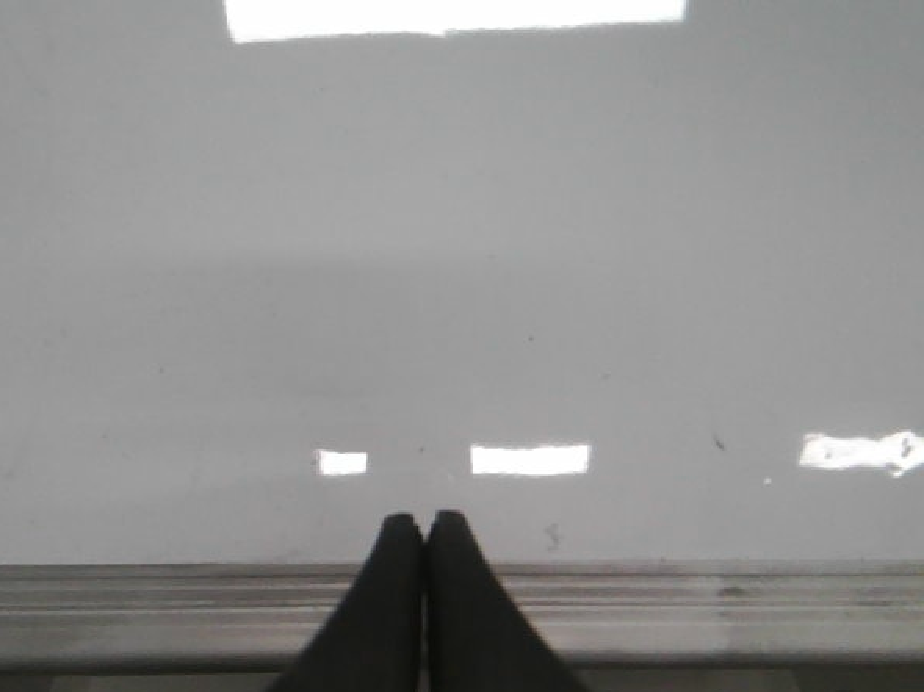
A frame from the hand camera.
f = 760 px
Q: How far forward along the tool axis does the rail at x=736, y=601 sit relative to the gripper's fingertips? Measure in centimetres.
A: ~3.4 cm.
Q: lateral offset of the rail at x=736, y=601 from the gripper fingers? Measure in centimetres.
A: Right by 6.4 cm.
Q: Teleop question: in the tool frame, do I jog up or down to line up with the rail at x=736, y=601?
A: Down.
